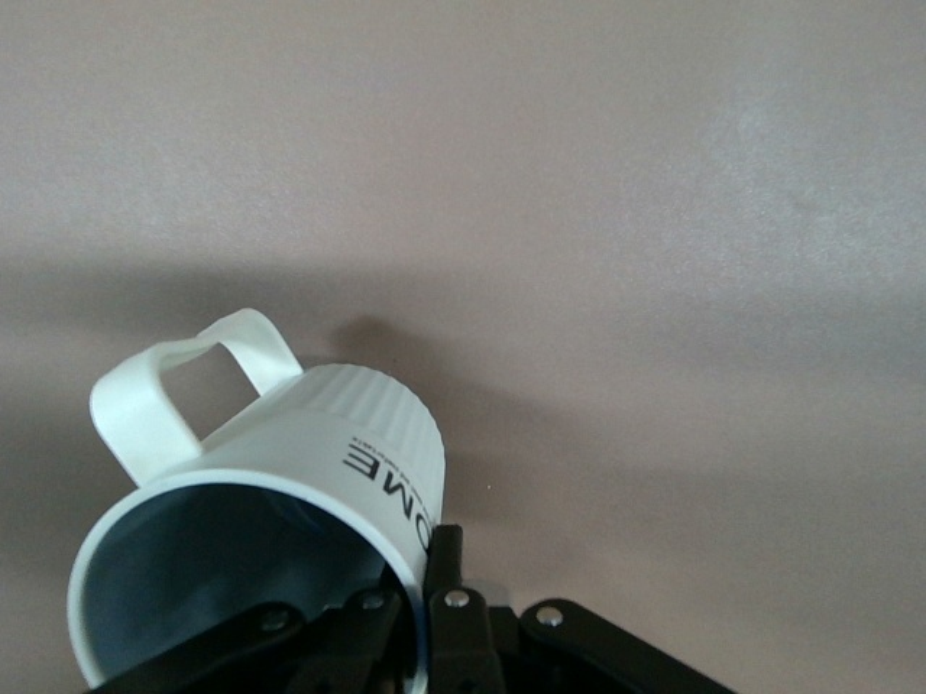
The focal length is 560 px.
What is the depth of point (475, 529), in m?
0.232
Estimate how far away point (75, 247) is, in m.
0.234
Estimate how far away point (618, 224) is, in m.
0.207
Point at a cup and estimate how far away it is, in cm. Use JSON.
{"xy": [313, 492], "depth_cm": 11.7}
